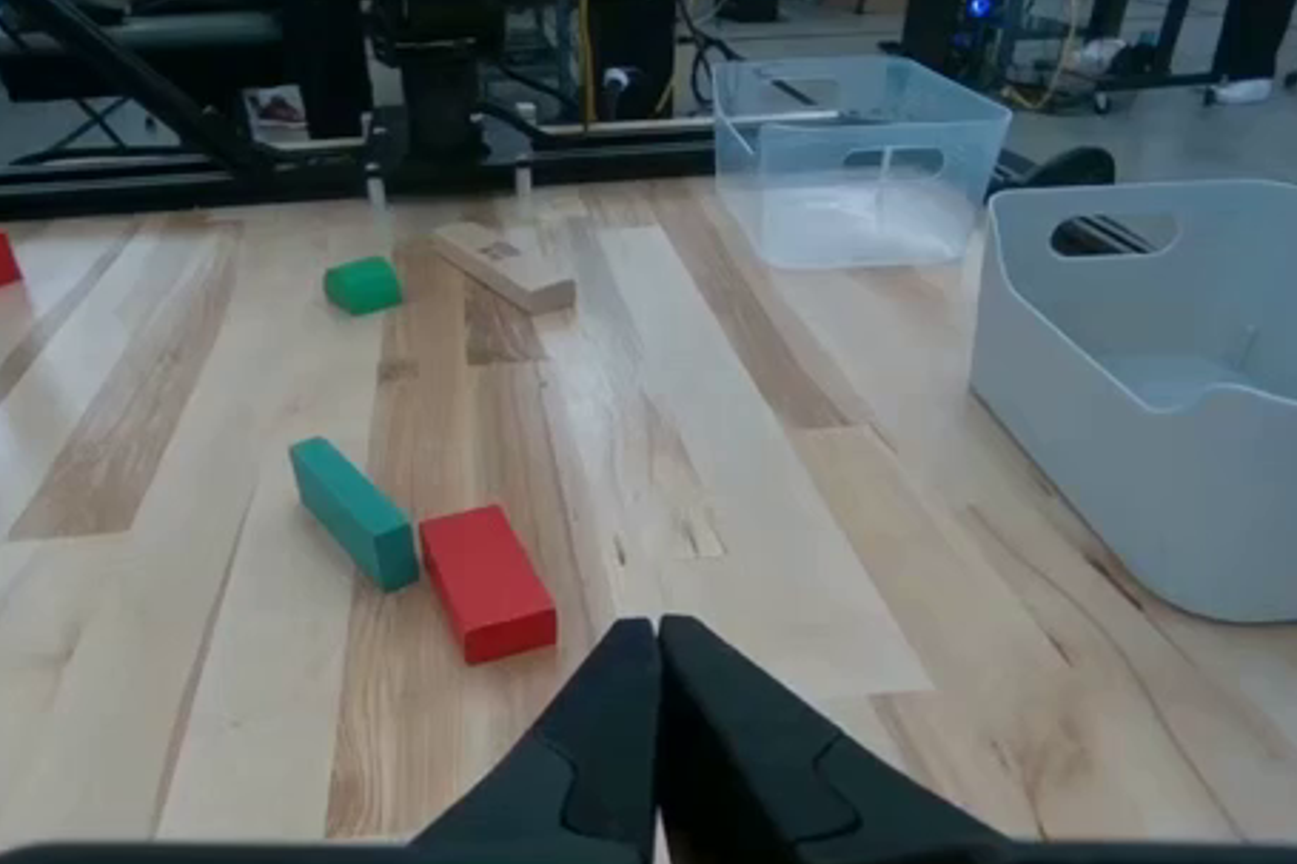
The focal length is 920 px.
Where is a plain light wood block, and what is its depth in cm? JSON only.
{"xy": [520, 278], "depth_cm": 51.9}
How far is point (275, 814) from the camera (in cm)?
24.2
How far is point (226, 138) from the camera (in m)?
0.65
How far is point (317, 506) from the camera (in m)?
0.34
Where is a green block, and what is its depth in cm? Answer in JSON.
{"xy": [357, 511], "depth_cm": 31.5}
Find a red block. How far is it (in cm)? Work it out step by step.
Location: (494, 597)
Edges: (444, 602), (530, 564)
Size in pixels = √((530 - 444)² + (602 - 564)²) = 94 px
Actual size ≈ 3.1 cm
Distance = focal length · actual size / size in pixels = 920 · 3.1 / 94 = 30.3 cm
